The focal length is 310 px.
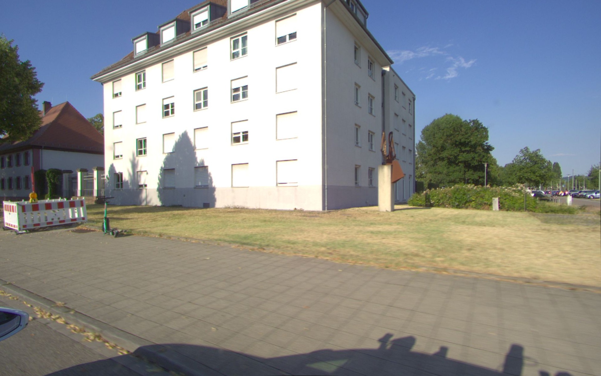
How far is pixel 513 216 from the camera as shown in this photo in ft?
56.6

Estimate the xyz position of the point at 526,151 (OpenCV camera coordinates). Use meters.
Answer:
(24.67, -4.44, 33.63)

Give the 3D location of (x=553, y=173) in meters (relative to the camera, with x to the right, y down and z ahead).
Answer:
(25.68, -1.96, 31.25)

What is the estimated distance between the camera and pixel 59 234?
34.9ft

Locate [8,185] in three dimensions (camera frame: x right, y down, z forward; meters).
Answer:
(-42.10, -1.09, 44.21)

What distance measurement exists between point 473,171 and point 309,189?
199 feet

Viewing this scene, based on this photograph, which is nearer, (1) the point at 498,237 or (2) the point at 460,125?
(1) the point at 498,237

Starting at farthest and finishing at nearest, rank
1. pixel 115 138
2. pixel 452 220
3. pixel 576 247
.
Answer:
pixel 115 138 → pixel 452 220 → pixel 576 247

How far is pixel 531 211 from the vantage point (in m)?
19.6

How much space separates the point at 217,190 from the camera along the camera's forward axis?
21363mm

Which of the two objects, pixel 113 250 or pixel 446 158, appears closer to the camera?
pixel 113 250

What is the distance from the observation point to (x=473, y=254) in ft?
20.7

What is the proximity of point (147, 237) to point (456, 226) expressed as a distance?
10816 mm

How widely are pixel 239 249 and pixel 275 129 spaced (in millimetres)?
12036

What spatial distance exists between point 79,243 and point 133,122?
2091 centimetres

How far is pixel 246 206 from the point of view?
19818 millimetres

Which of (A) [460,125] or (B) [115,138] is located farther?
(A) [460,125]

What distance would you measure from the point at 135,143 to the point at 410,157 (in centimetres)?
2828

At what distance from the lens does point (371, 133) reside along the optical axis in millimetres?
24025

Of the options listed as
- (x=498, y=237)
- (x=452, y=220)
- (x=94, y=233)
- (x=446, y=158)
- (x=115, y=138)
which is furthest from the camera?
(x=446, y=158)

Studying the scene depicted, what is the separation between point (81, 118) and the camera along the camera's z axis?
4529 centimetres

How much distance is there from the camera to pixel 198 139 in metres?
22.5

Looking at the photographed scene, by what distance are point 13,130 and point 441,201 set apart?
25.7 meters
